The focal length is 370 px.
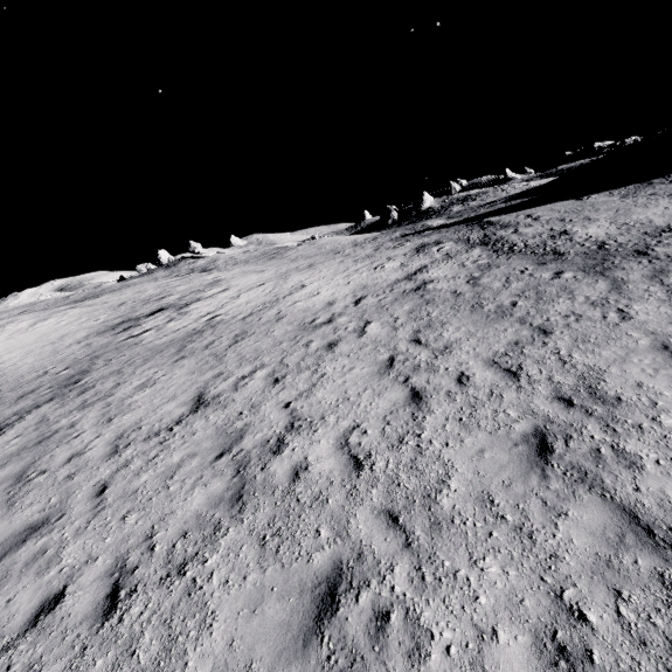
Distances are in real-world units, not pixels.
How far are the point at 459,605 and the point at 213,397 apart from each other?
7.54m

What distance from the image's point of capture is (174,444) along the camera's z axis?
830 cm

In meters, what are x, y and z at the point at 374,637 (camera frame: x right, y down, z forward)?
(0.43, 3.38, 4.12)

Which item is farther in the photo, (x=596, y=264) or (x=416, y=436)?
(x=596, y=264)

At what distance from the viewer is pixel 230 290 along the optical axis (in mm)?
22758

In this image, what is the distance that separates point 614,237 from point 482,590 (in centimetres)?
1632

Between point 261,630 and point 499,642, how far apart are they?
268 cm

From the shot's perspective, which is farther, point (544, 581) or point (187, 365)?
point (187, 365)

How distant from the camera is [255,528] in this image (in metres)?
5.78

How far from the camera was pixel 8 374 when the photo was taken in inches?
580

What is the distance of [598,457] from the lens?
229 inches

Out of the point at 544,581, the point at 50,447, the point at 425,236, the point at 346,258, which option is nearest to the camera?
the point at 544,581

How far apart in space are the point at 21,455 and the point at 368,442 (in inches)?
348

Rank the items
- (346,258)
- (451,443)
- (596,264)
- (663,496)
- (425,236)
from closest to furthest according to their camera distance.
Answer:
1. (663,496)
2. (451,443)
3. (596,264)
4. (346,258)
5. (425,236)

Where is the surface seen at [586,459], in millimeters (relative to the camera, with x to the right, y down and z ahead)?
(3832, 1905, 5813)

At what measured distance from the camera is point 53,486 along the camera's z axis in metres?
7.72

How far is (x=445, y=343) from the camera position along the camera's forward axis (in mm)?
10234

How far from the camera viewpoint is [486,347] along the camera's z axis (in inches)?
376

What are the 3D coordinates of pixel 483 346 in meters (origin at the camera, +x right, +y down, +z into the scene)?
(3.74, 0.27, 9.64)

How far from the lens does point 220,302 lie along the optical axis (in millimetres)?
19788

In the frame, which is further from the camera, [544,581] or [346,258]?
[346,258]

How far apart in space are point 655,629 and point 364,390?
590cm

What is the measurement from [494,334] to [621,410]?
12.4 ft
